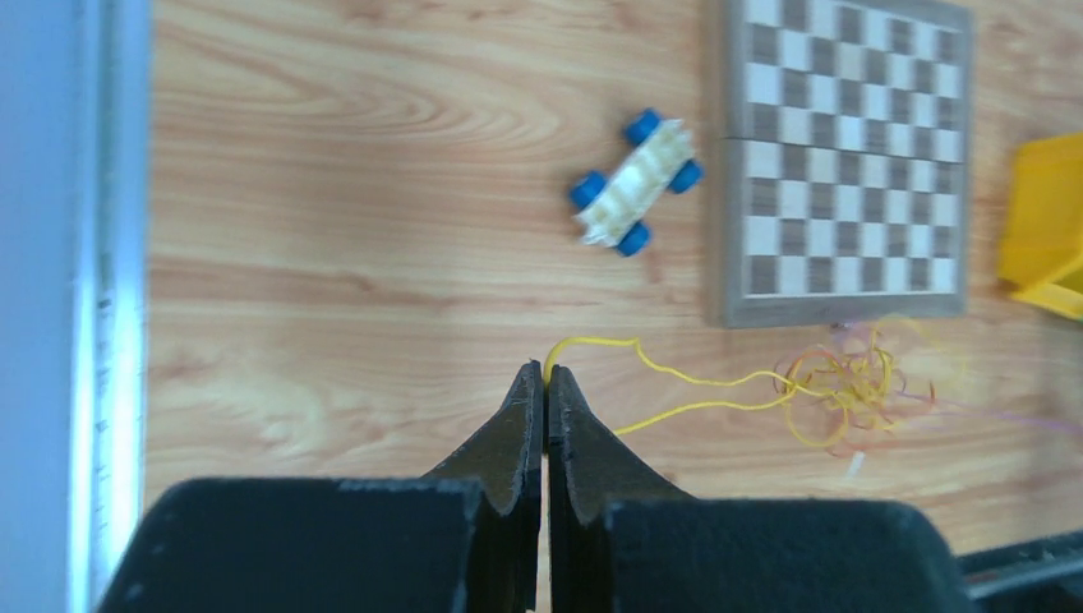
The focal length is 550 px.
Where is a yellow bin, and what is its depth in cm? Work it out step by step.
Pixel: (1044, 235)
Endpoints: (1040, 141), (1040, 305)
Apparent size = 305 - 141 = 164 px
True size ≈ 17.0 cm
Depth = focal length · true size / apparent size = 550 · 17.0 / 164 = 57.0 cm
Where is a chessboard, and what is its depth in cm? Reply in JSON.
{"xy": [840, 198], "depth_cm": 45.7}
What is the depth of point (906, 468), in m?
0.541
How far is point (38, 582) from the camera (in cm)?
28.1
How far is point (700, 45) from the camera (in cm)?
42.7
